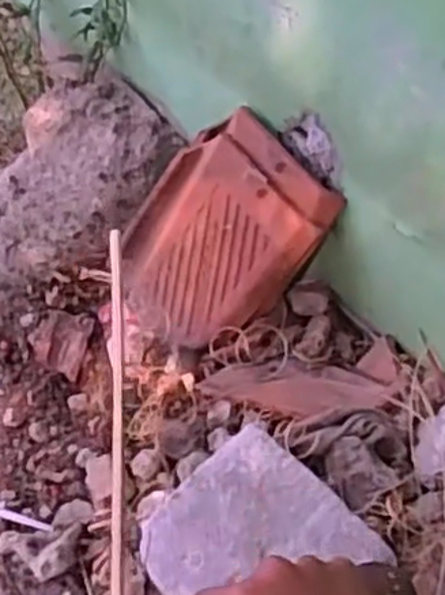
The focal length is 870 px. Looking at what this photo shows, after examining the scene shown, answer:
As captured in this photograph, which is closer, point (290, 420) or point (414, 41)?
point (414, 41)

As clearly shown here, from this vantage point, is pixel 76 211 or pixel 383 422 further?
pixel 76 211

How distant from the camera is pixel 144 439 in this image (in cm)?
109.0

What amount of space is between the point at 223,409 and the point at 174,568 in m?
0.23

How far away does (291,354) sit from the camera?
3.771 ft

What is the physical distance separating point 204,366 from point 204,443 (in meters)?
0.11

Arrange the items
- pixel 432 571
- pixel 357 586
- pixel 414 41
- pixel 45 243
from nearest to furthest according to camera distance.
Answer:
pixel 357 586
pixel 414 41
pixel 432 571
pixel 45 243

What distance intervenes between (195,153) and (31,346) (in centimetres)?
34.9

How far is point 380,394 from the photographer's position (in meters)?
1.09

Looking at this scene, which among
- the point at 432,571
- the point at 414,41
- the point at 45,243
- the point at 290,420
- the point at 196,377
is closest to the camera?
the point at 414,41

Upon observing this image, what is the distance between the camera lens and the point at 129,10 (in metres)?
1.22

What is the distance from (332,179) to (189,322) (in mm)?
280

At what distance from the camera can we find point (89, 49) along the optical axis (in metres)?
1.32

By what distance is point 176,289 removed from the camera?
1171 millimetres

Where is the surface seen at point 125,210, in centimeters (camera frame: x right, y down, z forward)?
(-14.2, -12.8, 128.5)

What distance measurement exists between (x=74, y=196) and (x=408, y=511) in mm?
653

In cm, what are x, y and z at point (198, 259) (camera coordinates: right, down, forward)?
(-3.2, -5.0, 114.3)

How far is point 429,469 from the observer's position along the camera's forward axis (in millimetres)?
1008

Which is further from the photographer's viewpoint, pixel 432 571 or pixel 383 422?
pixel 383 422

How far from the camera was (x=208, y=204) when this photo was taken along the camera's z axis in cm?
110.8

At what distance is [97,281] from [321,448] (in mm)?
416

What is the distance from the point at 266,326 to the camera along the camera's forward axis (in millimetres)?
1174

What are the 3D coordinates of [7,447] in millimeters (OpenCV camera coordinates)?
(-279, 194, 1136)
